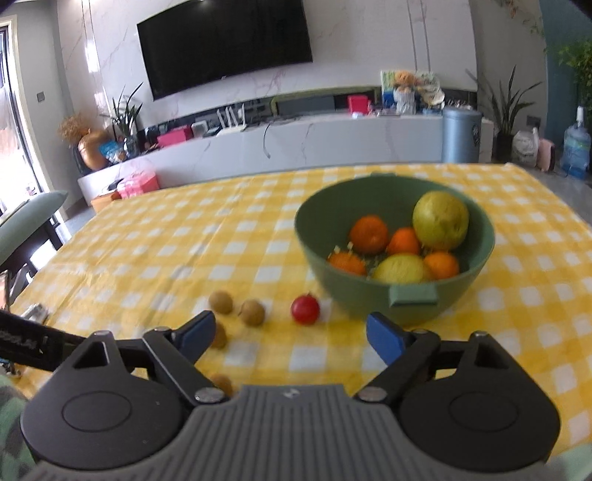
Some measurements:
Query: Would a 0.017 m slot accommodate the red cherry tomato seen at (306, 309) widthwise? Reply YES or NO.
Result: NO.
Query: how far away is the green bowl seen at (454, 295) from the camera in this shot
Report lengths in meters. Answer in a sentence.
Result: Measured from the camera, the green bowl seen at (454, 295) is 0.192 m away.
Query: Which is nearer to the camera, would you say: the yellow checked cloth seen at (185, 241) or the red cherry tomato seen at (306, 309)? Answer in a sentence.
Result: When the yellow checked cloth seen at (185, 241) and the red cherry tomato seen at (306, 309) are compared by distance to the camera, the closer is the red cherry tomato.
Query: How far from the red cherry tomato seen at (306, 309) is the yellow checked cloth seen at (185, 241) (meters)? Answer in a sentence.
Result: The actual distance between the yellow checked cloth seen at (185, 241) and the red cherry tomato seen at (306, 309) is close to 0.272 m.
